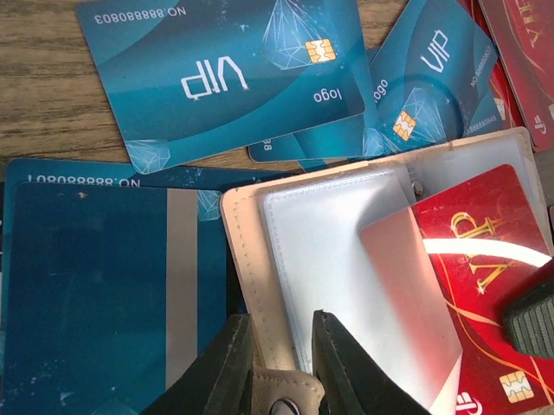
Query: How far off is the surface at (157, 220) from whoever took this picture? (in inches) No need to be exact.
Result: 4 inches
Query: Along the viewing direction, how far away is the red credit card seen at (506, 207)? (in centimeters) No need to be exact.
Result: 11 centimeters
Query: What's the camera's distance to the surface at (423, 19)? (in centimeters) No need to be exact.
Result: 15 centimeters
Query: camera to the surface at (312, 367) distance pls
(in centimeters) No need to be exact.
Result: 10 centimeters
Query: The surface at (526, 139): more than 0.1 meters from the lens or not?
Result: yes
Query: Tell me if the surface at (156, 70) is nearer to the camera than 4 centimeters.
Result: no
